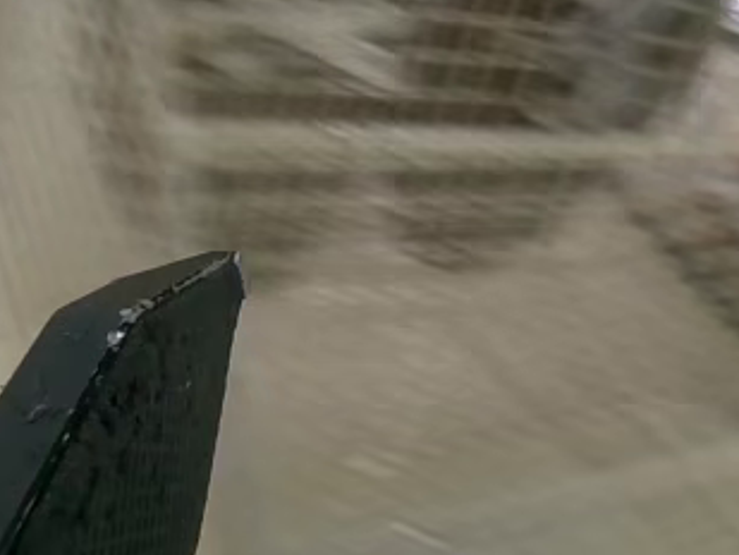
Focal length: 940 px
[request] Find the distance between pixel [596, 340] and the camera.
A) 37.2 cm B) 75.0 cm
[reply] A
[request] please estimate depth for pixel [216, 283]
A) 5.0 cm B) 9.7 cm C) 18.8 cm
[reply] B
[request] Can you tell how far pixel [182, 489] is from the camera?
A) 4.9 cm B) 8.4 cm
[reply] B
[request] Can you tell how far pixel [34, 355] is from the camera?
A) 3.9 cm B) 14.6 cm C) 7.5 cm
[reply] C
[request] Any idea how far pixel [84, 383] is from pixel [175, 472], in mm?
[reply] 16 mm
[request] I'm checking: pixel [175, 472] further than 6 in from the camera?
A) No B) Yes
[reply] A
